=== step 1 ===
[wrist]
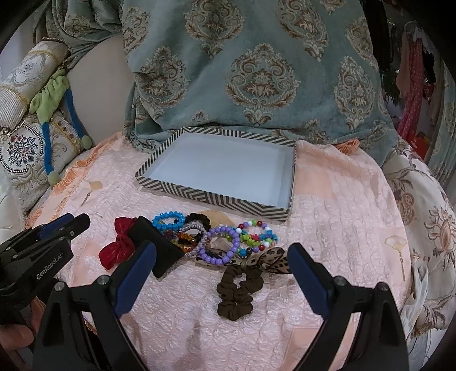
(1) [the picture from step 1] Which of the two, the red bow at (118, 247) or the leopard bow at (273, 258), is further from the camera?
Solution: the red bow
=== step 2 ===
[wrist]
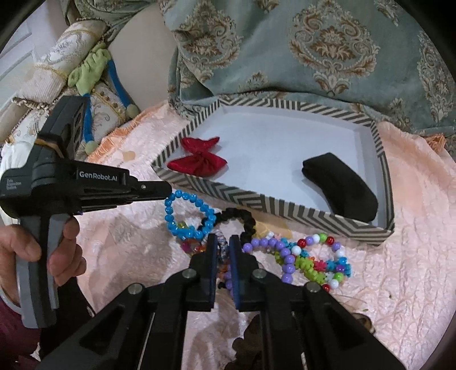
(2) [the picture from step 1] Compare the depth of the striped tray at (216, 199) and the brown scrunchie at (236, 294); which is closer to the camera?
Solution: the brown scrunchie
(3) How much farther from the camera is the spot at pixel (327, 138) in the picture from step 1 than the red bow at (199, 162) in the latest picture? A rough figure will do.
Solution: 20 cm
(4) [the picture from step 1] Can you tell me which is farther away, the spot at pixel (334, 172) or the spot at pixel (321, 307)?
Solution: the spot at pixel (334, 172)
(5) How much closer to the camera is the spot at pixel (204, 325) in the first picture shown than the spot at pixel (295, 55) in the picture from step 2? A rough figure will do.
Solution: 8 cm
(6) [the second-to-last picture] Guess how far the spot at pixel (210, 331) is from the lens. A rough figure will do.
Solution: 16 cm
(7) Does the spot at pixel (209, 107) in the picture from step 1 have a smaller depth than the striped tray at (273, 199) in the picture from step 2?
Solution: no
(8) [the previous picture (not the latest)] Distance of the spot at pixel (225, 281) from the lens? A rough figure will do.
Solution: 21 cm
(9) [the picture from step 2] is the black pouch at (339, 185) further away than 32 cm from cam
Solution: no
